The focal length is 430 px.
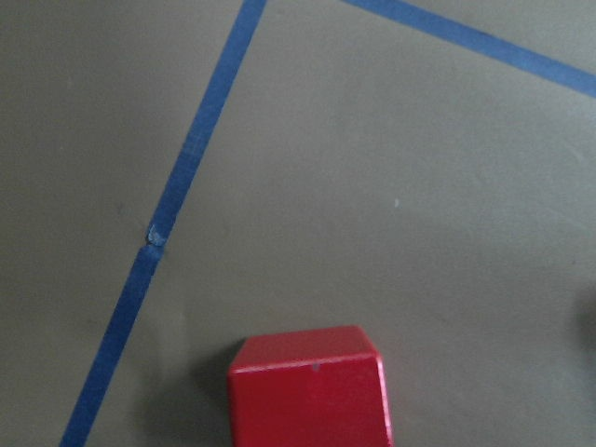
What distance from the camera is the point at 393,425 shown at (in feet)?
0.584

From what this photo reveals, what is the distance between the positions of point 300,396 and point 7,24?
200 millimetres

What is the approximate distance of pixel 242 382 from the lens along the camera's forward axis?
133mm

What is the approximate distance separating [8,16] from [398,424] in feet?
0.798

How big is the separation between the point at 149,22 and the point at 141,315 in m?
0.127

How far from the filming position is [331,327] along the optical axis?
7.12 inches

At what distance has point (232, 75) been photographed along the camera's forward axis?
189mm

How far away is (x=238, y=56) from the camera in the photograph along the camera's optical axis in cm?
18.9

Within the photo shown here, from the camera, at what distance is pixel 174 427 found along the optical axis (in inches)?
7.02

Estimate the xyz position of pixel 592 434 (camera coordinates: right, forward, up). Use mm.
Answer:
(122, 178, -86)

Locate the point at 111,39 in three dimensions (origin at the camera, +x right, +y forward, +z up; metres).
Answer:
(-0.082, 0.189, 0.082)

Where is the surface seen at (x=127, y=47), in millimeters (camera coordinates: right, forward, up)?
(-75, 189, 78)

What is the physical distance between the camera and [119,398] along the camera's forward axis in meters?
0.179

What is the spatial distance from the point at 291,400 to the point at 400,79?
0.138 metres

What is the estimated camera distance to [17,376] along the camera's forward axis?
0.180 metres

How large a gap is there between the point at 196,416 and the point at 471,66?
190mm

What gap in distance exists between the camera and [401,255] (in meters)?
0.183

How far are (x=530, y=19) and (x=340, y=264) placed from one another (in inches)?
5.40
